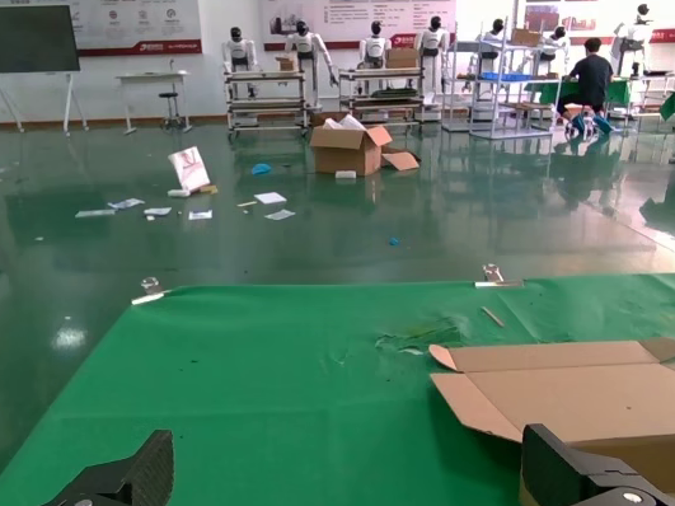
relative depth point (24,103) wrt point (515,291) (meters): 4.93
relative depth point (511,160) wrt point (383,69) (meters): -0.74
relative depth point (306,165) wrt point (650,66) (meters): -1.20
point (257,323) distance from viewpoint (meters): 0.72
